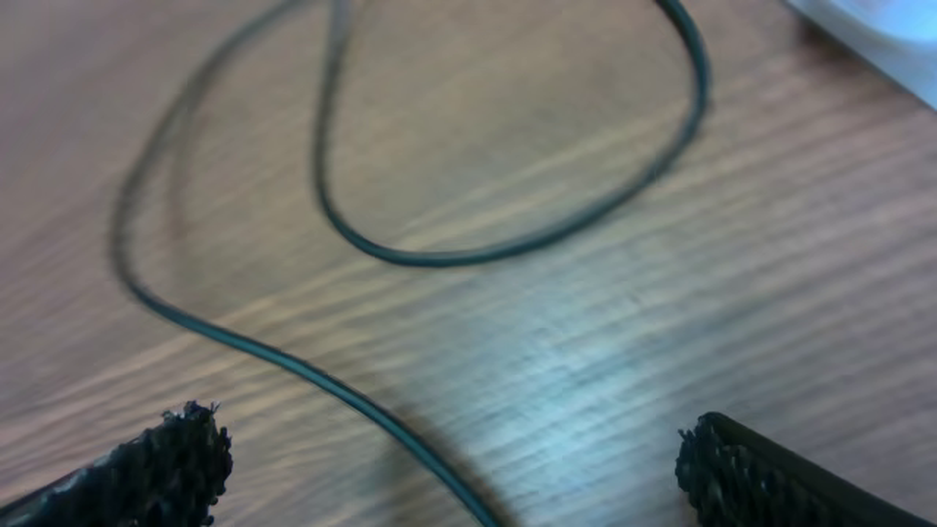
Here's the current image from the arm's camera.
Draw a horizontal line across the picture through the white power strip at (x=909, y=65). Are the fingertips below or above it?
below
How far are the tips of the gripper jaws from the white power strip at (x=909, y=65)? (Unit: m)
0.161 meters
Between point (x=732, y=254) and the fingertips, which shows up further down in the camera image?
the fingertips
